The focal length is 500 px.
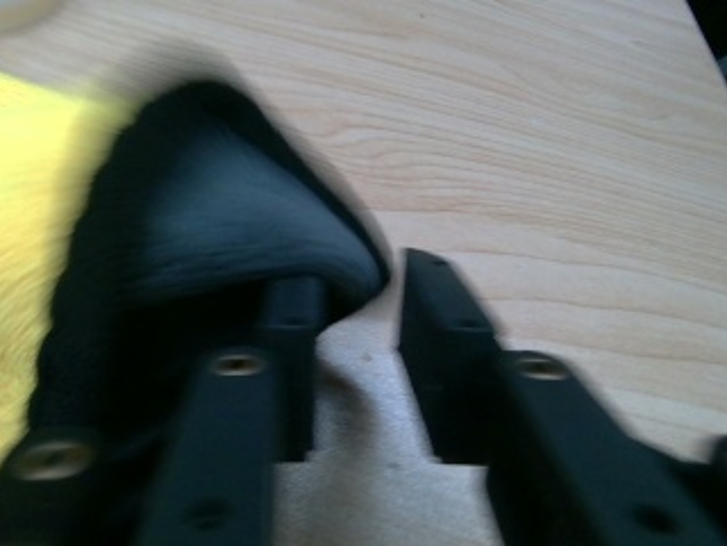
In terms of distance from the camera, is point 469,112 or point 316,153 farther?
point 469,112

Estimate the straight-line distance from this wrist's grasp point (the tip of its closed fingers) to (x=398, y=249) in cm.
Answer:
3.8

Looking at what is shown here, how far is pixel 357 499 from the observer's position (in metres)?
0.10

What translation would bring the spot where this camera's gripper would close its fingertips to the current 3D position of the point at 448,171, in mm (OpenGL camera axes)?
(30, 41, -59)

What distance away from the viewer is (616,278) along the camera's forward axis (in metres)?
0.16

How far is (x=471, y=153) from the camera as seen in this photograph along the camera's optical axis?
0.591 ft

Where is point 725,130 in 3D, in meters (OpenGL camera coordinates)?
(0.158, 0.062, -0.230)

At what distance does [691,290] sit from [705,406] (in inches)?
1.62

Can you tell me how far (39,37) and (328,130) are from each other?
107 mm

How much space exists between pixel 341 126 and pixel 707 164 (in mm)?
151

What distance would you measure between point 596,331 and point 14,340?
0.14 meters

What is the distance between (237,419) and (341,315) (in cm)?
6.3

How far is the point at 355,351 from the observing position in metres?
0.12

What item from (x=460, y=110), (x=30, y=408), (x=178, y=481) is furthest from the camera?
(x=460, y=110)

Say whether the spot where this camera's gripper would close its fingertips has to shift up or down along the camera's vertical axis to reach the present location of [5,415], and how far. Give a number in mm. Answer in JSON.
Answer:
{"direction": "down", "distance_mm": 19}

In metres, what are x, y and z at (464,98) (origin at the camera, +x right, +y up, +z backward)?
(0.039, 0.069, -0.199)

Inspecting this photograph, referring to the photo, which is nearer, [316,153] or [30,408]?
[30,408]

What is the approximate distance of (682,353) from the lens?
0.15 m

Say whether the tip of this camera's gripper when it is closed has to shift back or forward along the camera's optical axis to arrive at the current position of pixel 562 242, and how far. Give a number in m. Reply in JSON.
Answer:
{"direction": "forward", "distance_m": 0.052}

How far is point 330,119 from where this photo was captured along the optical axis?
0.17 meters

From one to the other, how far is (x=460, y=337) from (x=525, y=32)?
0.717ft

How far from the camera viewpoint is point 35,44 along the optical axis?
0.16m

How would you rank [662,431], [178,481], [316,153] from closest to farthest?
1. [178,481]
2. [662,431]
3. [316,153]

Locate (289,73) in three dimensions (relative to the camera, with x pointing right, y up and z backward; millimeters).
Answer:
(-28, 75, -183)

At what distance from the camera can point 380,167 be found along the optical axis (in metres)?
0.17

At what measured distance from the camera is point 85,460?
0.170 ft
